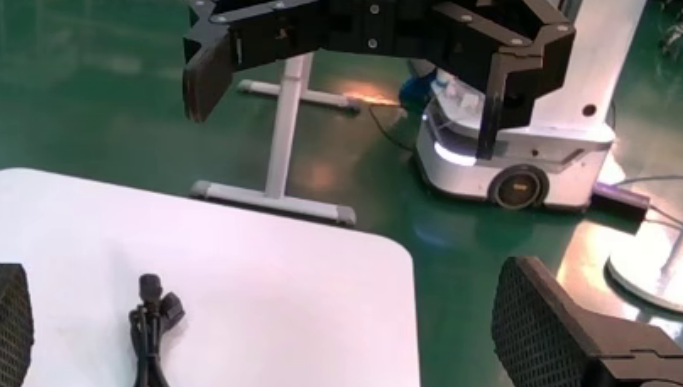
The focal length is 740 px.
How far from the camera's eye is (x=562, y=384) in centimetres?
13.6

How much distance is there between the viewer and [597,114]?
2087 millimetres

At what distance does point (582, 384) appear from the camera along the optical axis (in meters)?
0.13

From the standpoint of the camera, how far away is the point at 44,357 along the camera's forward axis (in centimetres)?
66.3
